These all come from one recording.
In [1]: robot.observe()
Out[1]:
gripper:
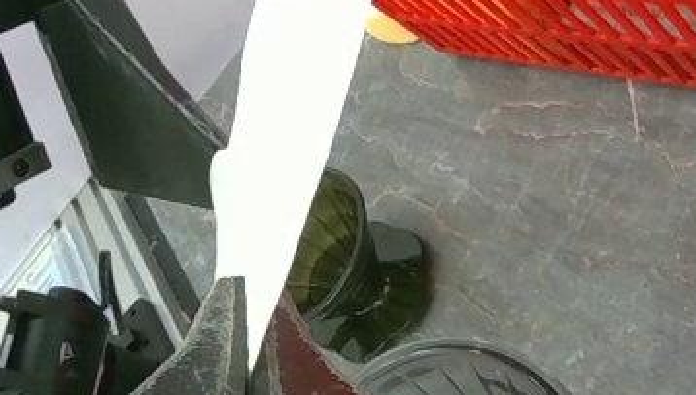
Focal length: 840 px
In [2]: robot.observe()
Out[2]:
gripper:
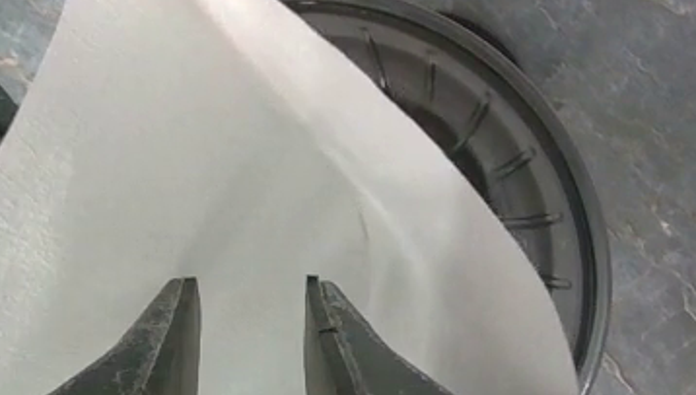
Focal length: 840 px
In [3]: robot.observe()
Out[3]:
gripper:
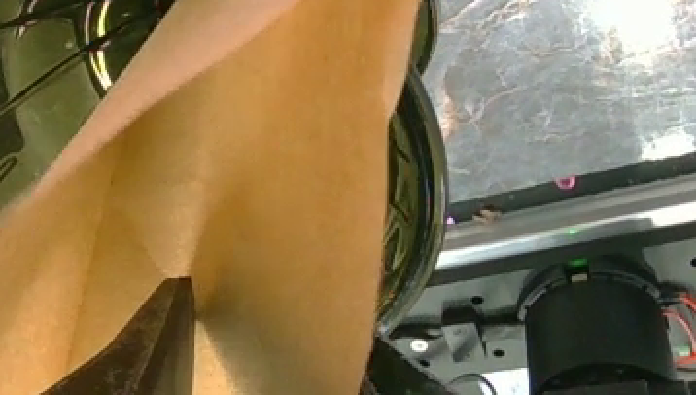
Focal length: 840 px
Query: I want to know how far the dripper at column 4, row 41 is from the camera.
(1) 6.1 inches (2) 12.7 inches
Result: (1) 6.1 inches
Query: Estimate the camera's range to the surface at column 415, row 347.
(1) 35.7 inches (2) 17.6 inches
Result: (2) 17.6 inches
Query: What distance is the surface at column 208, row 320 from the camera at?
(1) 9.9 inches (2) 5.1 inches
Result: (2) 5.1 inches
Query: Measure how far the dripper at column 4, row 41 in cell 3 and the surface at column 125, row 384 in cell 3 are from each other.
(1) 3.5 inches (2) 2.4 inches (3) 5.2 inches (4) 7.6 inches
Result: (1) 3.5 inches
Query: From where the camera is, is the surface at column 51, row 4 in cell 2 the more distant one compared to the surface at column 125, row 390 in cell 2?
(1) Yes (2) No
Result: (1) Yes
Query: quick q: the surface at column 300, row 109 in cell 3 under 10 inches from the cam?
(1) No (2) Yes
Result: (2) Yes
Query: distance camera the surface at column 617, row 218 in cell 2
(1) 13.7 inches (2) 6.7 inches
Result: (1) 13.7 inches
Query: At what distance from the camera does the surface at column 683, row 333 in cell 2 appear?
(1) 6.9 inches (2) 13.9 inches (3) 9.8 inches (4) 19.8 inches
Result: (2) 13.9 inches
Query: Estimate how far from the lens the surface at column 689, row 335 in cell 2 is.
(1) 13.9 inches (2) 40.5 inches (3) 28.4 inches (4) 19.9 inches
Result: (1) 13.9 inches
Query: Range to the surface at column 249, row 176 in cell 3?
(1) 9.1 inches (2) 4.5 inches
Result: (2) 4.5 inches
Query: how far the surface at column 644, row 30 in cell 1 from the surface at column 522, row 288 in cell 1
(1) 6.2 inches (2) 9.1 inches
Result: (1) 6.2 inches
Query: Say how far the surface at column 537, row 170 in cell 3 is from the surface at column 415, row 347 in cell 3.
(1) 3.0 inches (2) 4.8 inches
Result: (2) 4.8 inches
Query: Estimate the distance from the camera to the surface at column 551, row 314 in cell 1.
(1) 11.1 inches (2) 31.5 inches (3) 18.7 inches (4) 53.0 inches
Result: (3) 18.7 inches
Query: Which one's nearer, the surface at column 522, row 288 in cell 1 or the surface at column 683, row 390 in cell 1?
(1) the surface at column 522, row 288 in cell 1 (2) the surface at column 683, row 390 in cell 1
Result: (2) the surface at column 683, row 390 in cell 1
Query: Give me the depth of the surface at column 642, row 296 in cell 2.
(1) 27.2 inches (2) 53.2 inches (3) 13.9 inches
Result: (3) 13.9 inches
